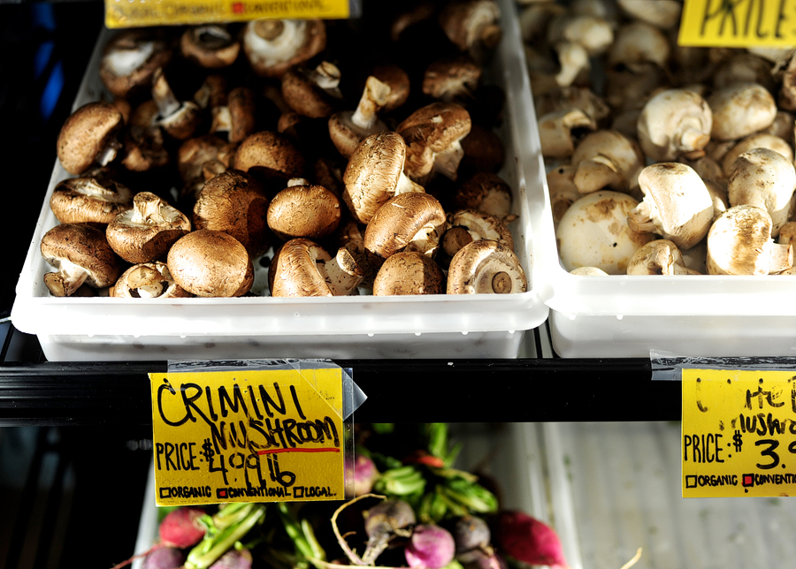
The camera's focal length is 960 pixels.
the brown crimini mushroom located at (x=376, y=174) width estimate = 0.060 meters
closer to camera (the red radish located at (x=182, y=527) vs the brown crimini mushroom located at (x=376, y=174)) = the brown crimini mushroom
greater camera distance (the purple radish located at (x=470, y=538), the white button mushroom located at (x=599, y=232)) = the purple radish
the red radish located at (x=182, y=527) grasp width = 0.031 meters
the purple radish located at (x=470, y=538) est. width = 0.037 meters
